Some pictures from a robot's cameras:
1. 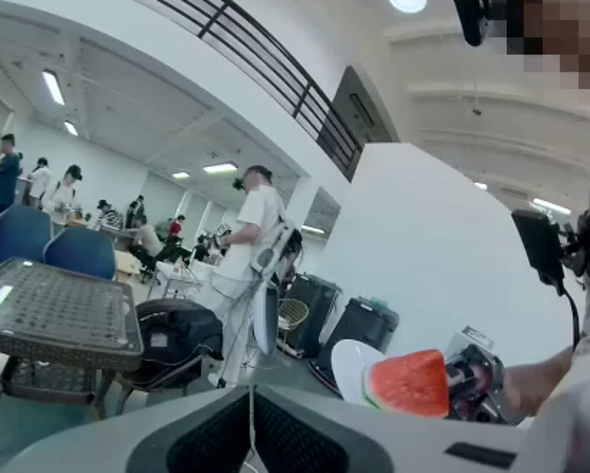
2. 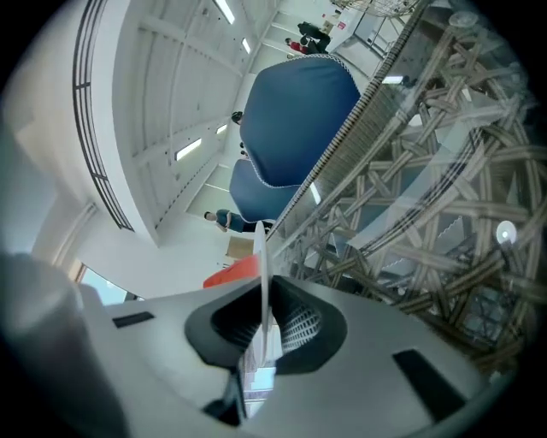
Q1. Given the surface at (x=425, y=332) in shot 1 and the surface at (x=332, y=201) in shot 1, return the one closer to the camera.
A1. surface at (x=425, y=332) in shot 1

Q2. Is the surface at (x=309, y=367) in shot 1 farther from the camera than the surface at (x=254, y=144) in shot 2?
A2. yep

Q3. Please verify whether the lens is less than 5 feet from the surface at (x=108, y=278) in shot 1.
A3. yep

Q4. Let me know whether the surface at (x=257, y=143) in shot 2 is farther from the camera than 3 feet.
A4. nope

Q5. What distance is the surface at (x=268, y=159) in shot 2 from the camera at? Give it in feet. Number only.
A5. 1.5

